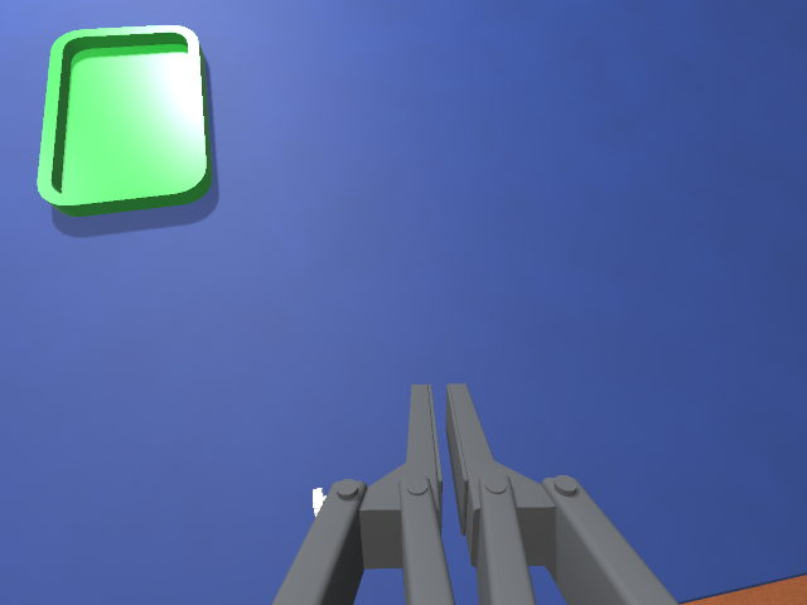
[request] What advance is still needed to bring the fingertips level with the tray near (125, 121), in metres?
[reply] 0.210 metres
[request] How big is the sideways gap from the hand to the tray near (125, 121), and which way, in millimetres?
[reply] left by 210 millimetres
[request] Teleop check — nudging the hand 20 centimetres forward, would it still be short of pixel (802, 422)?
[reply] no
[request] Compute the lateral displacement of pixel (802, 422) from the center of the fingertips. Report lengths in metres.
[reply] right by 0.245 metres
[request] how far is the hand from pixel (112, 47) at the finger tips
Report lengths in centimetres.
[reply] 37.8 centimetres
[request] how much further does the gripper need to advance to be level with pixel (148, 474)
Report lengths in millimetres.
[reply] 59 millimetres
